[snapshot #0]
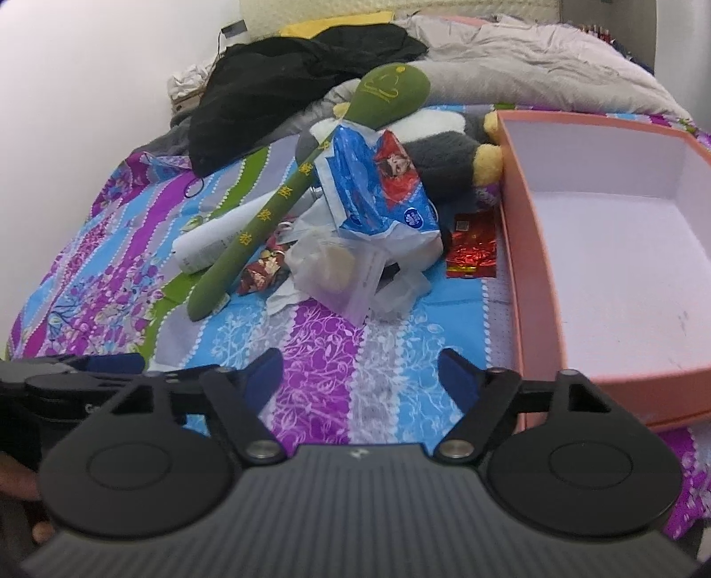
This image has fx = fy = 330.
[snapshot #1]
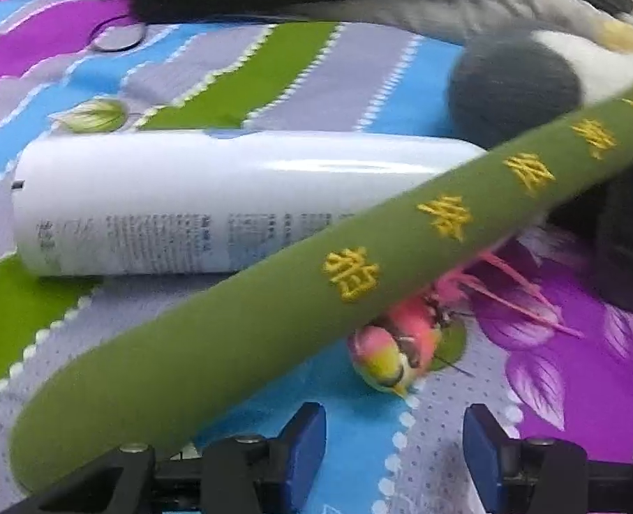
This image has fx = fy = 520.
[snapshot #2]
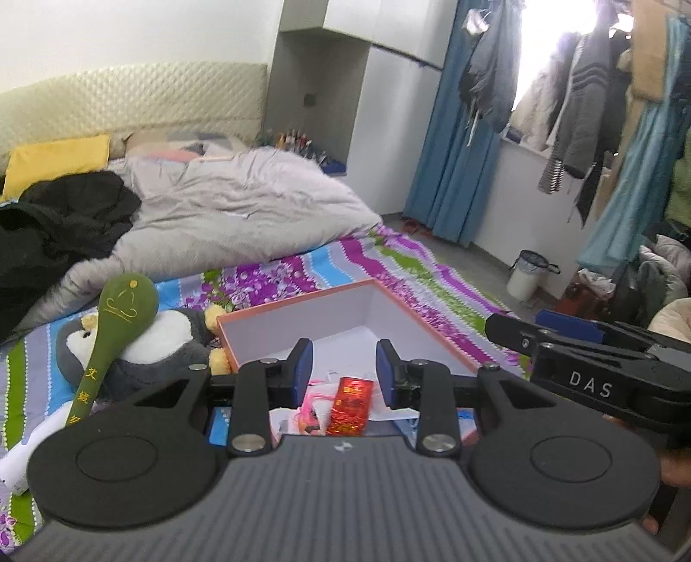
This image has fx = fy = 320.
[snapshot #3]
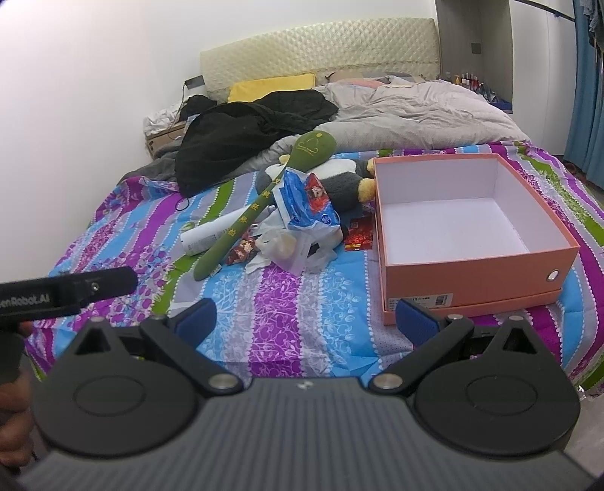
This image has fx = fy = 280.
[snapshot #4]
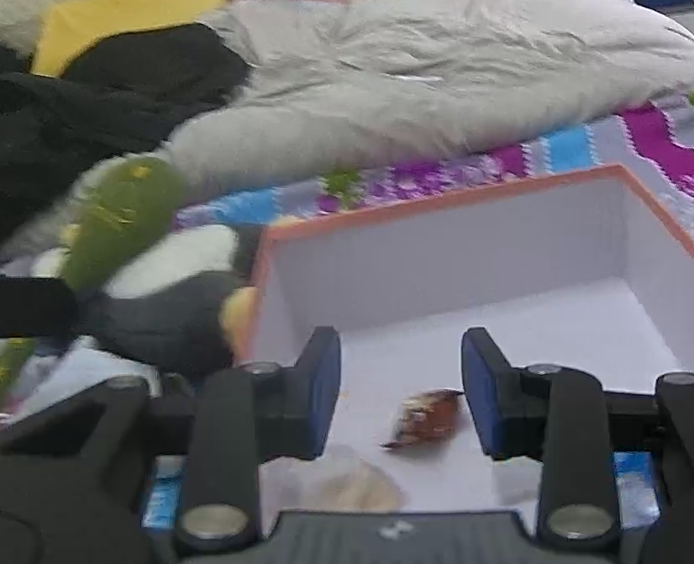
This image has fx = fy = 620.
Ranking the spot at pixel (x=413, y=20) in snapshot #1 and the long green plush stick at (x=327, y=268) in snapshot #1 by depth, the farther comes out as the spot at pixel (x=413, y=20) in snapshot #1.
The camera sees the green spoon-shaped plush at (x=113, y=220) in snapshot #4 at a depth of 0.55 m.
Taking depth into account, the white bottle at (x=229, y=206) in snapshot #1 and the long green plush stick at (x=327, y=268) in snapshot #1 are 0.06 m apart.
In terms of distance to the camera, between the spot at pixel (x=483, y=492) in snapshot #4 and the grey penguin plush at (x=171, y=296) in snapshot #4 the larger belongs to the grey penguin plush at (x=171, y=296) in snapshot #4.
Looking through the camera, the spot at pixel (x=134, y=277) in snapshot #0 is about 0.47 m away.
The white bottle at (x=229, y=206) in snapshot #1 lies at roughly 0.19 m from the camera.
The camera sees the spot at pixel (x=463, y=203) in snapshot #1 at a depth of 0.17 m.
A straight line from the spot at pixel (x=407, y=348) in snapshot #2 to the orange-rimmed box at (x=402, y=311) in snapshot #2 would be 0.07 m long.
